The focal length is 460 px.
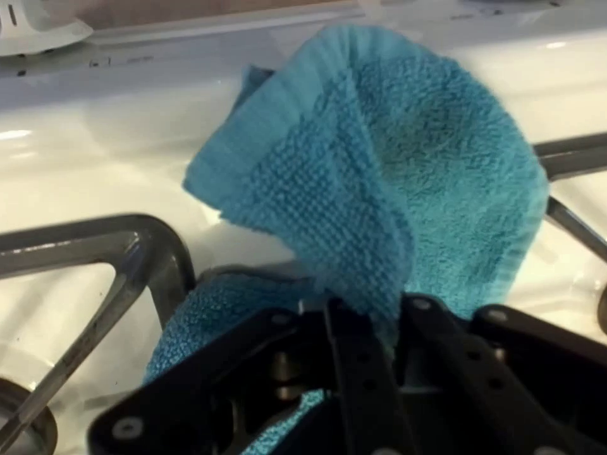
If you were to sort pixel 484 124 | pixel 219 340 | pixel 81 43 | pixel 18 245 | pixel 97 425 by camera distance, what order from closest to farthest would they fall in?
pixel 97 425, pixel 219 340, pixel 484 124, pixel 18 245, pixel 81 43

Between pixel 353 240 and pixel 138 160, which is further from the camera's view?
pixel 138 160

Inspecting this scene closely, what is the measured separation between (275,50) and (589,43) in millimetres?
128

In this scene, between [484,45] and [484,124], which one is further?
[484,45]

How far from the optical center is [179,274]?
19.9 cm

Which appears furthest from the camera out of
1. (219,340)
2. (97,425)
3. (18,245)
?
(18,245)

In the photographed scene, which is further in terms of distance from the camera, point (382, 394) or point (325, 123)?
point (325, 123)

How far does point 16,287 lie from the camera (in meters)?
0.219

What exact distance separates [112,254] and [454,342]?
139mm

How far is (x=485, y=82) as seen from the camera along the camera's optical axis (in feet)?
0.637

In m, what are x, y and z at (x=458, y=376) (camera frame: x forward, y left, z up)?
(0.094, -0.030, -0.030)

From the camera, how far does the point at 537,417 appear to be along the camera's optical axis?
0.080 metres

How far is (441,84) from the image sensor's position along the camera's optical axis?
15.7 centimetres

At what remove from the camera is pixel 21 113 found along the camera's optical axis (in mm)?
160

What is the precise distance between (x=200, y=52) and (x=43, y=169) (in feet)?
0.269

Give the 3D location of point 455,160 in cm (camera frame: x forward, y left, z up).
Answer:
(15.6, -5.0, 2.2)

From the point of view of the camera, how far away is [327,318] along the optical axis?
0.404 ft

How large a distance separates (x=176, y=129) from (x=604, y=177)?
0.235 meters

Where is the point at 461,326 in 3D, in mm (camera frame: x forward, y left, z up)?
(126, -42, -26)

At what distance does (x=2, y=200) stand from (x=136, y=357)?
113 millimetres

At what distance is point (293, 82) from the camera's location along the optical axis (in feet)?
0.471

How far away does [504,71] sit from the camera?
19.3 cm

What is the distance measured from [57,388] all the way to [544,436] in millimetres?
179
